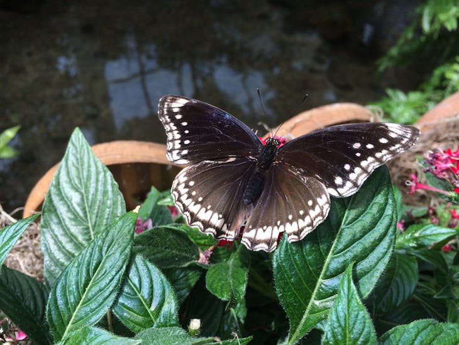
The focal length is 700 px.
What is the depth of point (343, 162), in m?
0.219
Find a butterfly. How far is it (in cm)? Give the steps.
Position in the image: (267, 170)
Opposite edges: (175, 178), (412, 144)
Apparent span = √((412 − 175)² + (178 − 144)²) = 239 px
Actual span ≈ 8.0 cm
Depth = focal length × actual span / apparent span = 700 × 8.0 / 239 = 23.4 cm
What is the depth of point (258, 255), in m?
0.256
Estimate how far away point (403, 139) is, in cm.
21.2
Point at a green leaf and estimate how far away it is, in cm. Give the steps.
Position in the image: (336, 252)
Opposite edges: (288, 342), (391, 184)
Apparent span = √((391 − 288)² + (342 − 184)²) = 189 px
Actual span ≈ 5.8 cm
Depth = focal length × actual span / apparent span = 700 × 5.8 / 189 = 21.5 cm
